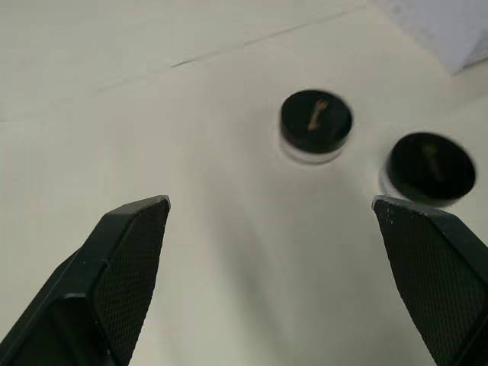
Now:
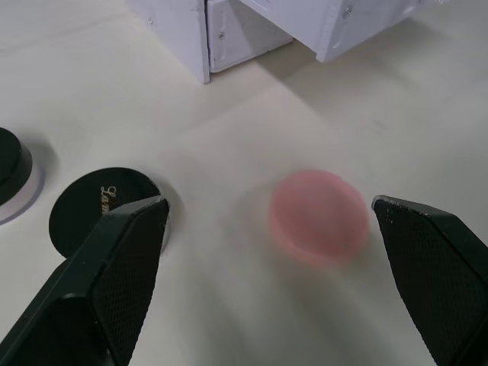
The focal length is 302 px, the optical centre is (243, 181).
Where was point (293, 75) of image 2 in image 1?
out of view
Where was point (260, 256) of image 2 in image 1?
out of view
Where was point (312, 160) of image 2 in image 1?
out of view
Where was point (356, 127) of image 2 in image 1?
out of view
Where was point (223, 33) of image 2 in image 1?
out of view
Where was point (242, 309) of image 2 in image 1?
out of view
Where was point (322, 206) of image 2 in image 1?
out of view
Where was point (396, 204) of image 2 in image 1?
on the gripper
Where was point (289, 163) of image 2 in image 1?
out of view
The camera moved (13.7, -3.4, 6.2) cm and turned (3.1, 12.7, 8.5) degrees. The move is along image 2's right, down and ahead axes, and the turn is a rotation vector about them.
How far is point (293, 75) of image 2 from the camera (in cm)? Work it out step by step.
Match in image 1: out of view, so can't triangulate
Depth by eye ≈ 24.6 cm
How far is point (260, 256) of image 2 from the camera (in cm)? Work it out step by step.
Match in image 1: out of view, so can't triangulate
Depth by eye ≈ 16.0 cm
